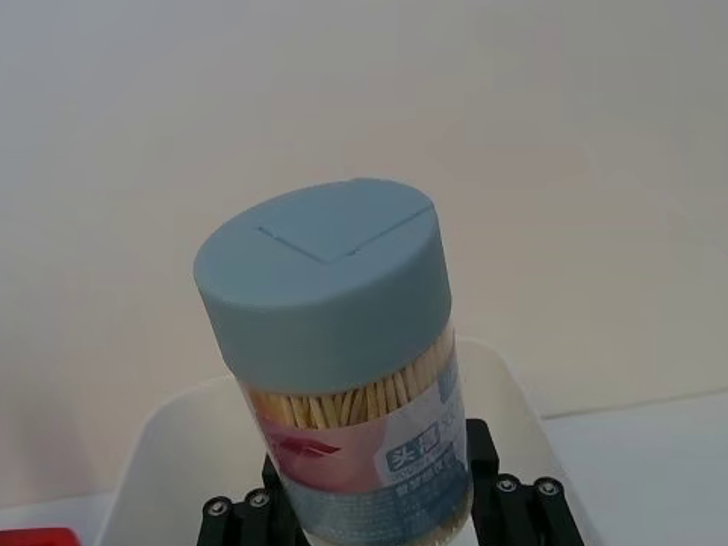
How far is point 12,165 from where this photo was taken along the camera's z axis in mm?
322

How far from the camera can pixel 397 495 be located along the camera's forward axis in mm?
115

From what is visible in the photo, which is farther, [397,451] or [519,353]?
[519,353]

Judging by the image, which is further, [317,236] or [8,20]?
[8,20]

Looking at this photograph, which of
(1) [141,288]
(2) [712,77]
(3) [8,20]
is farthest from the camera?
(1) [141,288]

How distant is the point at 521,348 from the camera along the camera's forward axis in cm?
39.3

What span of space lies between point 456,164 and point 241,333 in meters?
0.25

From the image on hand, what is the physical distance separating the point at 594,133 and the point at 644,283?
0.11 metres

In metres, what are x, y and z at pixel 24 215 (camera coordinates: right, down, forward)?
(-0.192, -0.033, 0.336)

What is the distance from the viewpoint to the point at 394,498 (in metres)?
0.12

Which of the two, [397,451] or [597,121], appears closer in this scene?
[397,451]

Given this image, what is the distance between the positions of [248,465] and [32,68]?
0.25 m

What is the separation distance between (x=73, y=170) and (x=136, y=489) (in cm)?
17.2

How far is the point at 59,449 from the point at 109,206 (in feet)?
0.64

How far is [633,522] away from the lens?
0.34 m

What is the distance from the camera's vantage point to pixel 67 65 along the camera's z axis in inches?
11.75

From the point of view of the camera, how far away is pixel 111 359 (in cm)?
38.5

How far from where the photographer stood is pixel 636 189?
0.34 m

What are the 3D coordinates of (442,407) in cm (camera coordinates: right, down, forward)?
(1.5, 2.5, 11.3)

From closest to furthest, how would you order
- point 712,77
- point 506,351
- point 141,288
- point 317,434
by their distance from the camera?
point 317,434 → point 712,77 → point 141,288 → point 506,351

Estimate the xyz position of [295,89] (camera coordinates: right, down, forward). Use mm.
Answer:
(-35, -95, 308)

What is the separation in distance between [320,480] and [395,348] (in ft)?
0.11

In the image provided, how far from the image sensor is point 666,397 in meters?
0.42
